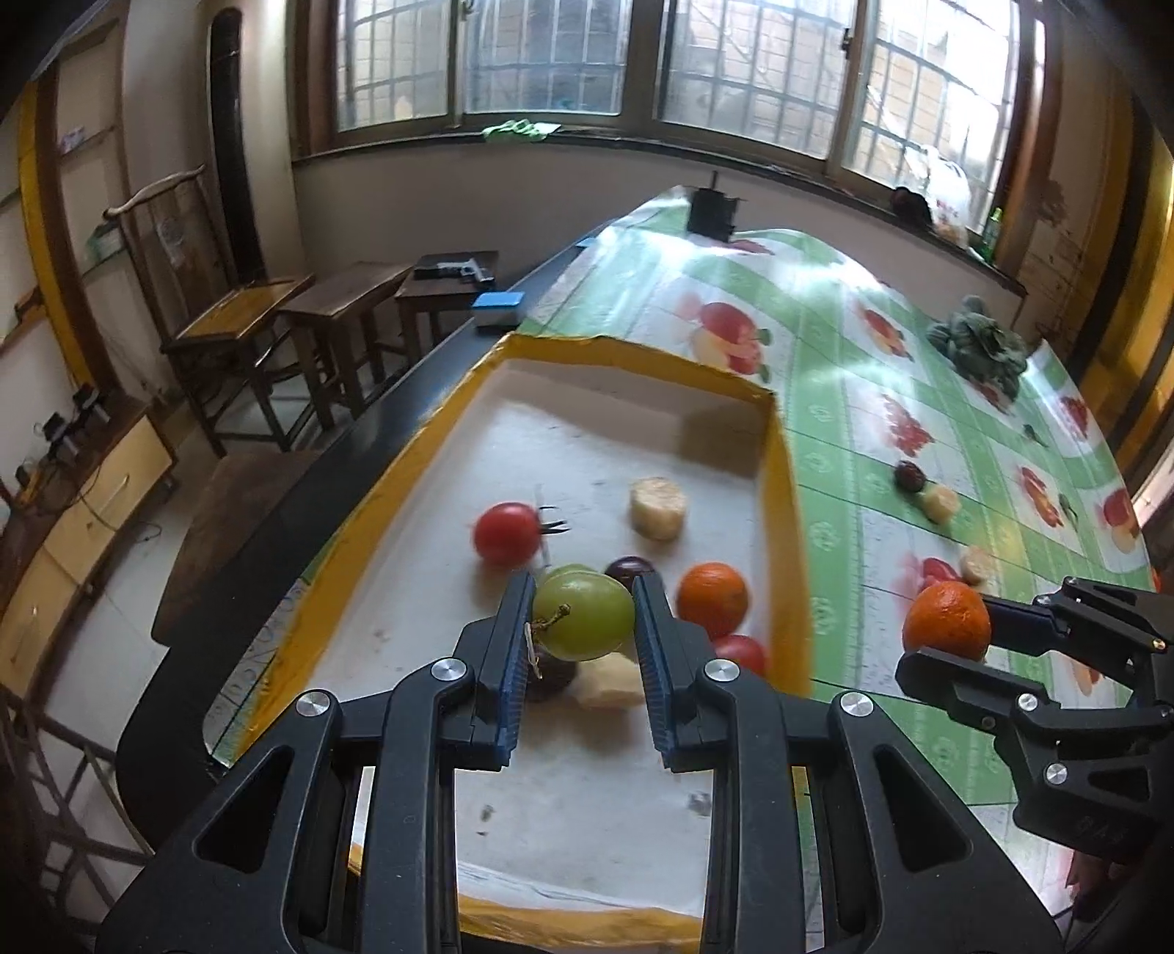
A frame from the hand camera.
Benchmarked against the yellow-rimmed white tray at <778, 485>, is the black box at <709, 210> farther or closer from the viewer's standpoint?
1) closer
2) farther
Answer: 2
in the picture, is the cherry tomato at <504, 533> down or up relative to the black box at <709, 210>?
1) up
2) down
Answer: 2
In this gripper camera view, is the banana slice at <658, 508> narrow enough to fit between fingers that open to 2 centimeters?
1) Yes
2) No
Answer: 2
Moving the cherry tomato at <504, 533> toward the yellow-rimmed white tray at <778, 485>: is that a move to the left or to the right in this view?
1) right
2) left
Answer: 1
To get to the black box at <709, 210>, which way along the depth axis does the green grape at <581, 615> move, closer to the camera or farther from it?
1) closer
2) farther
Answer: 2
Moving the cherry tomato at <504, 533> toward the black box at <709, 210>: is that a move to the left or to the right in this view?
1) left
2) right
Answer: 2
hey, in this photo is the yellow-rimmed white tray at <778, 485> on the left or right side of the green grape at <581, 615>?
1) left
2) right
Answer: 2
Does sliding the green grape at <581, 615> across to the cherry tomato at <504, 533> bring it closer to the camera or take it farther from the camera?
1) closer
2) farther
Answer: 2
